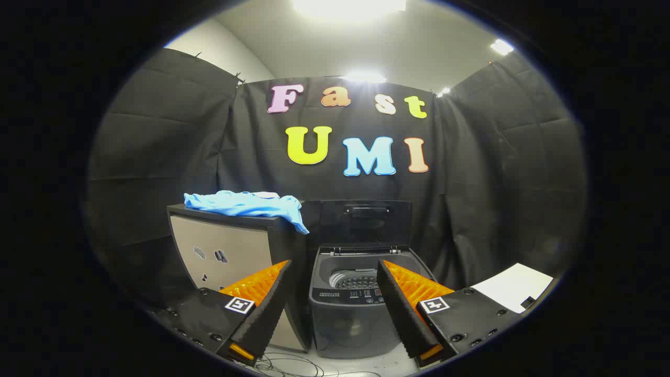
1. How far is the washing machine @ (349,303) from me, looking through this camera, in cm? Answer in a sentence.
Its depth is about 35.9 centimetres.
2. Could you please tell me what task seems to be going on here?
Doing laundry
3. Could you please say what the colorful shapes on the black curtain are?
Letters spelling "Fast UMI"
4. What's the depth of the cabinet @ (225,251) in this frame, in cm? Tell me briefly.
About 34.0 centimetres.
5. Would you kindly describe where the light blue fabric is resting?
It is on top of the cabinet on the left.
